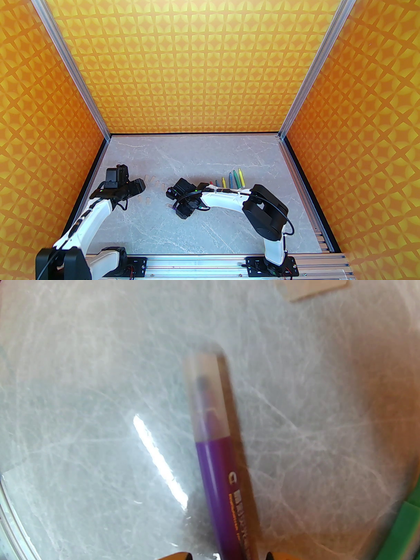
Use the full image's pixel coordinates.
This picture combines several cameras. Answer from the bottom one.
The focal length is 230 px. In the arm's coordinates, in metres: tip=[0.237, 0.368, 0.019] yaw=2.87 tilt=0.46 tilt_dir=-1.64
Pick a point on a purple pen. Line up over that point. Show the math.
Purple pen: at (221, 492)
Where the gripper would land: (228, 550)
Gap right in the image ≈ -0.003 m
Gap up in the image ≈ 0.027 m
Image right, in the arm's axes = (cos(yaw), sin(yaw)) = (cos(2.87), sin(2.87)) = (-0.963, 0.268)
Image up, in the arm's axes = (-sin(yaw), cos(yaw)) = (-0.268, -0.963)
Move = gap right × image right + gap up × image up = -0.003 × (-0.963, 0.268) + 0.027 × (-0.268, -0.963) = (-0.004, -0.027) m
New position = tip + move = (0.237, 0.368) + (-0.004, -0.027) = (0.233, 0.341) m
Distance to move = √((-0.004)² + (-0.027)²) = 0.027 m
Already lined up (within 0.02 m)? 0.027 ≥ 0.02, so no
